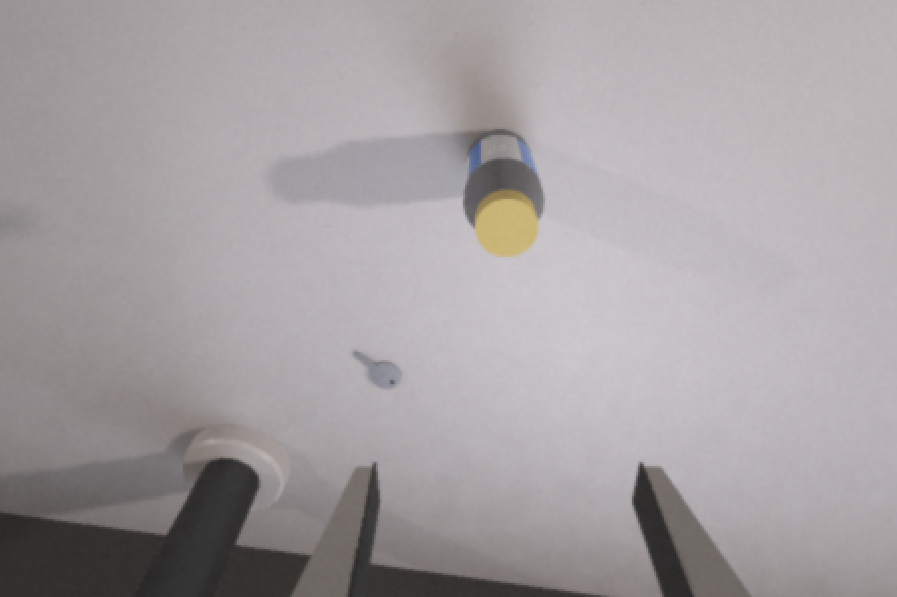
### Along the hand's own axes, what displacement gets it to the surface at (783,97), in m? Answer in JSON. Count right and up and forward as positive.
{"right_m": 0.185, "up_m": 0.051, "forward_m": 0.249}

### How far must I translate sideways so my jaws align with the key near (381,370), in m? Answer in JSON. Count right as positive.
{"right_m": -0.077}

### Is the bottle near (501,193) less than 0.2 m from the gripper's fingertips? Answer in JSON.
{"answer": true}

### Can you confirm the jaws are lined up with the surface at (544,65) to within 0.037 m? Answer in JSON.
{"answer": false}

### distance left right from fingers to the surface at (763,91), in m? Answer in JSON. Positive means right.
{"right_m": 0.172}

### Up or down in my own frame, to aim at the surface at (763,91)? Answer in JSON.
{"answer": "up"}

